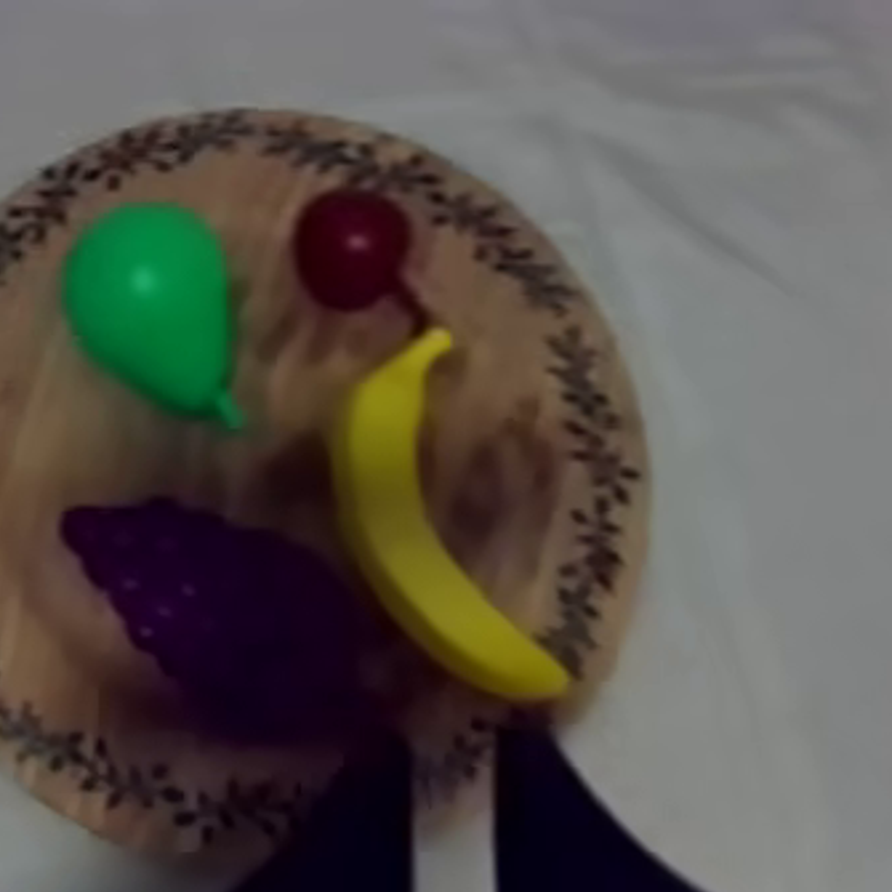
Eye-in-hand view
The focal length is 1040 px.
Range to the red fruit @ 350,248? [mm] 374
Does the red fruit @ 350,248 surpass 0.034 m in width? yes
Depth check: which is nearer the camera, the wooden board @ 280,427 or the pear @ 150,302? pear
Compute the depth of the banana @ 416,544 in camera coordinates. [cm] 36.2
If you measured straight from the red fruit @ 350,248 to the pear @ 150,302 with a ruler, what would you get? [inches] 3.1
